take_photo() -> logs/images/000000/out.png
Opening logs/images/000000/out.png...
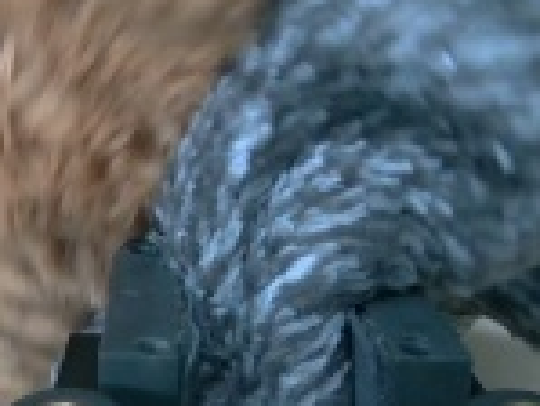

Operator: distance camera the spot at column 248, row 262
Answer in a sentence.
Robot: The spot at column 248, row 262 lies at roughly 8.7 cm from the camera.
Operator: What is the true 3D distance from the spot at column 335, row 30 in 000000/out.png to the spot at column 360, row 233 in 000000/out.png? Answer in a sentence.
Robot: A string stretched from the spot at column 335, row 30 in 000000/out.png to the spot at column 360, row 233 in 000000/out.png would measure 2.1 cm.
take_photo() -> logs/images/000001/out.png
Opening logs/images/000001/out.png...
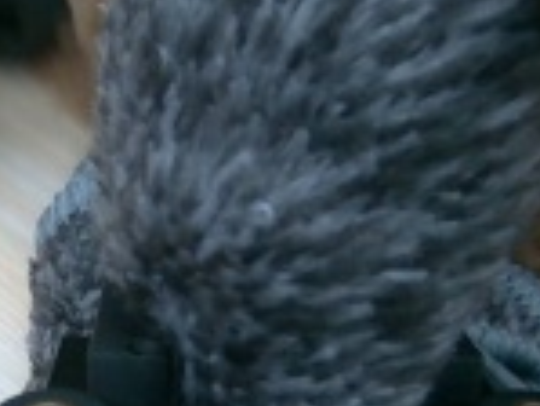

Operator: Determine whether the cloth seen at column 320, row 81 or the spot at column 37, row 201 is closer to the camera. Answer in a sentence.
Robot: In the comparison between the cloth seen at column 320, row 81 and the spot at column 37, row 201, the closer to the camera is the cloth seen at column 320, row 81.
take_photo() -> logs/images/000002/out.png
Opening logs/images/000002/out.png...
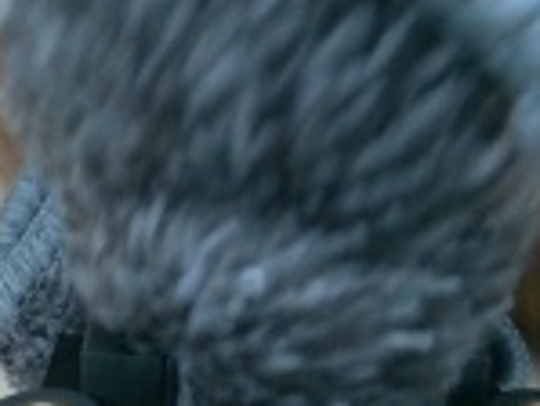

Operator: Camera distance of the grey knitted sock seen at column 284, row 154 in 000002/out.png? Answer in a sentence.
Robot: The camera sees the grey knitted sock seen at column 284, row 154 in 000002/out.png at a depth of 6.4 cm.
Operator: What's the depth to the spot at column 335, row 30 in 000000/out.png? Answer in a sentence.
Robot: Along the camera's viewing axis, the spot at column 335, row 30 in 000000/out.png is 8.4 cm out.
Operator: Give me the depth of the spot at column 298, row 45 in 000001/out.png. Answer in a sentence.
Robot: The depth of the spot at column 298, row 45 in 000001/out.png is 6.4 cm.
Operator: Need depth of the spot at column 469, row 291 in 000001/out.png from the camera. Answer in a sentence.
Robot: The camera sees the spot at column 469, row 291 in 000001/out.png at a depth of 7.0 cm.
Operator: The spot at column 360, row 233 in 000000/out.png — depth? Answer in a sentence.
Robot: The scene depth at the spot at column 360, row 233 in 000000/out.png is 8.6 cm.
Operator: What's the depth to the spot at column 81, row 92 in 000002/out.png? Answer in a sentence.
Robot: The spot at column 81, row 92 in 000002/out.png lies at roughly 6.7 cm from the camera.
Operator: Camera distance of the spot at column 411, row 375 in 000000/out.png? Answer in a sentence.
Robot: Seen from the camera, the spot at column 411, row 375 in 000000/out.png lies at a depth of 7.7 cm.
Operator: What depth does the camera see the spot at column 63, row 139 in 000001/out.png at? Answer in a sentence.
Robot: In camera coordinates, the spot at column 63, row 139 in 000001/out.png has a depth of 17.5 cm.
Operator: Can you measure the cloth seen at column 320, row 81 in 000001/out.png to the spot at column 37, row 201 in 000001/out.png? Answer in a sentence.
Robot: A string stretched from the cloth seen at column 320, row 81 in 000001/out.png to the spot at column 37, row 201 in 000001/out.png would measure 11.9 cm.
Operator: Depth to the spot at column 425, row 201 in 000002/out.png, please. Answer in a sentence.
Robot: The z-distance from the camera to the spot at column 425, row 201 in 000002/out.png is 6.5 cm.
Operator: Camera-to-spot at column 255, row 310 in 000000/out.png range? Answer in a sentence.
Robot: In camera coordinates, the spot at column 255, row 310 in 000000/out.png has a depth of 8.6 cm.
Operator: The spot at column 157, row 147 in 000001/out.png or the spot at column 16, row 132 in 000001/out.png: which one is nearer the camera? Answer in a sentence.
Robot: Looking at the spot at column 157, row 147 in 000001/out.png and the spot at column 16, row 132 in 000001/out.png, what sits nearer the lens is the spot at column 157, row 147 in 000001/out.png.
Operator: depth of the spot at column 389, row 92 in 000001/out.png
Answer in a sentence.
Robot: The camera sees the spot at column 389, row 92 in 000001/out.png at a depth of 6.3 cm.
